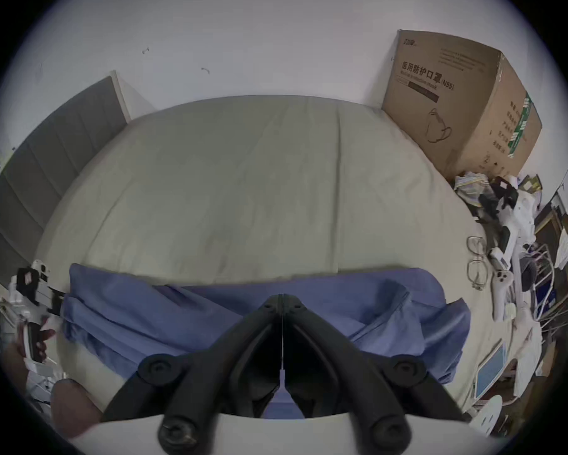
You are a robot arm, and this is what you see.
Range to the point at x=387, y=190? (Unit: centimeters) Return JSON. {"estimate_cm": 33.1}
Compared with the point at x=196, y=306, is the point at x=330, y=192 closer to the camera? Return JSON. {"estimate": false}
How far is the point at x=387, y=190 to the point at x=145, y=286? (Unit: centimeters) Return JSON. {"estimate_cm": 47.1}
dist the point at x=330, y=192 to the point at x=375, y=266? (Unit: centimeters) Return JSON. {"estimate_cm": 15.4}
Could you figure out which of the point at x=375, y=266 and the point at x=327, y=141 is farther away? Return JSON. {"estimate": "point at x=327, y=141"}
